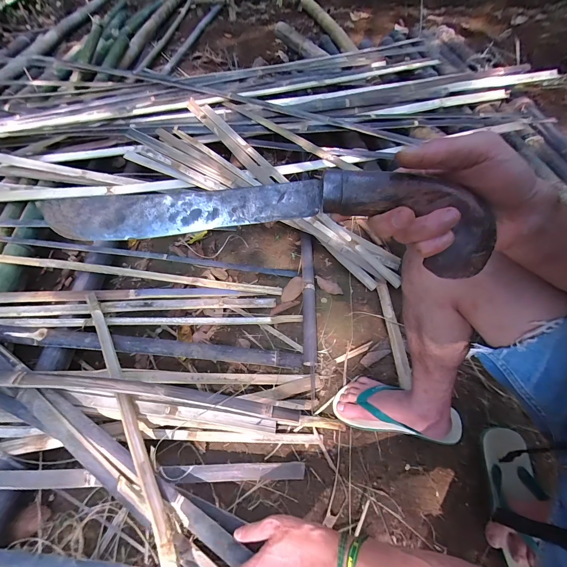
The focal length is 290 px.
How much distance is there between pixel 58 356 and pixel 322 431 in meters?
0.635

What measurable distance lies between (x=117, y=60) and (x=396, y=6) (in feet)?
5.396

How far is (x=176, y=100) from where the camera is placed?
3.658 feet

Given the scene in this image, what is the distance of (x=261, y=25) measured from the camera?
216.8 cm

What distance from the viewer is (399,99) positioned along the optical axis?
1.060 meters

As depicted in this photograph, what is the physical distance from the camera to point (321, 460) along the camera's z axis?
2.090 feet

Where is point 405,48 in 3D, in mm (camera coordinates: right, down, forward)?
(508, -979, 1225)

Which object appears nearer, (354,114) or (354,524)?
(354,524)

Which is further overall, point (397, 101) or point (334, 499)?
point (397, 101)

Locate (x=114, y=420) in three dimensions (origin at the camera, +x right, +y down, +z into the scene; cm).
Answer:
(-35.1, 28.5, 60.9)

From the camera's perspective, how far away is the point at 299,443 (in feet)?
2.137

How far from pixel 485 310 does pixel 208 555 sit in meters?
0.580

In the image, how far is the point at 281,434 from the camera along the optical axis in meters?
0.652

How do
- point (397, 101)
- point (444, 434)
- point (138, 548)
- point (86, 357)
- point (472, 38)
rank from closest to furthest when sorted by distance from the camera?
point (138, 548), point (444, 434), point (86, 357), point (397, 101), point (472, 38)

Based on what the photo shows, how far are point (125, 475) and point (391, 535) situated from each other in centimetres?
51.4

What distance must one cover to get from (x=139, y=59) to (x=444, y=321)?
2.583 metres

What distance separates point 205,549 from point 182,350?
38.1cm

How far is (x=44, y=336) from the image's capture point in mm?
690

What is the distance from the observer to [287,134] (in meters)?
0.973

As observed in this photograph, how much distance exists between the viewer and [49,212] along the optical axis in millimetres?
273

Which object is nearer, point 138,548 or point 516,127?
point 138,548

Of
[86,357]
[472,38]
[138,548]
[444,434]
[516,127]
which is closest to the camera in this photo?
[138,548]

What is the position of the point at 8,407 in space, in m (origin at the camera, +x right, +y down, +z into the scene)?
(-0.539, 0.242, 0.575)
